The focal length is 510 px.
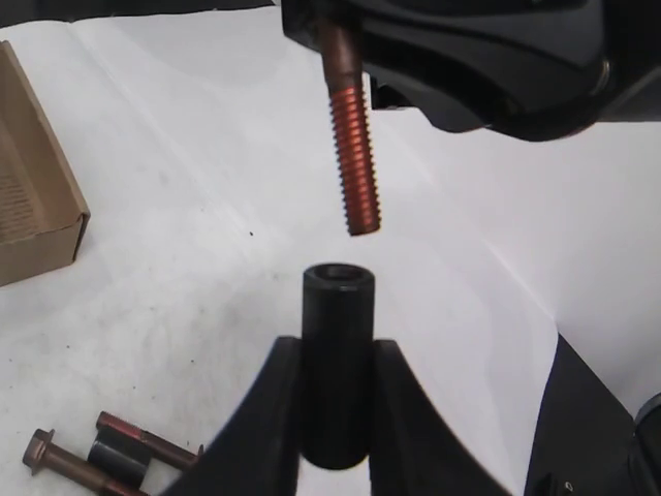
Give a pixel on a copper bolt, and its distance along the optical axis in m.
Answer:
(350, 155), 0.104 m

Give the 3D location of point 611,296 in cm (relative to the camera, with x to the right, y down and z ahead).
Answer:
(27.2, 6.8, 49.9)

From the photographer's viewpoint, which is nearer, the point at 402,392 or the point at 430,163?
the point at 402,392

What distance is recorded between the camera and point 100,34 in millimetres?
450

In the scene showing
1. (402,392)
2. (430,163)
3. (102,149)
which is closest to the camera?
(402,392)

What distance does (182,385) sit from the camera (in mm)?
292

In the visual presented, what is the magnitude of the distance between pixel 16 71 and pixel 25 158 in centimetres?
5.2

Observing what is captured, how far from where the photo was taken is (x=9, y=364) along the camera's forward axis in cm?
25.5

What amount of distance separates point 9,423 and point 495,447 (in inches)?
12.43

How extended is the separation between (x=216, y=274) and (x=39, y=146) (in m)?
0.132

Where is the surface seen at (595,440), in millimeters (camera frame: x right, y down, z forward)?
(232, 189, 453)

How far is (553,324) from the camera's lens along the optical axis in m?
0.531

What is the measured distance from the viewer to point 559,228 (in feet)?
1.666

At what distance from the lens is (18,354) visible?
0.260m

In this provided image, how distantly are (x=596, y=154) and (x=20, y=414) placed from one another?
1.555 feet

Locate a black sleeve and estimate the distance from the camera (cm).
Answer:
(336, 311), 9.8 cm

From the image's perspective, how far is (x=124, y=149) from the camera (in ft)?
1.255

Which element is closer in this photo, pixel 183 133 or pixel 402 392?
pixel 402 392

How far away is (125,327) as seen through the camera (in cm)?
29.8
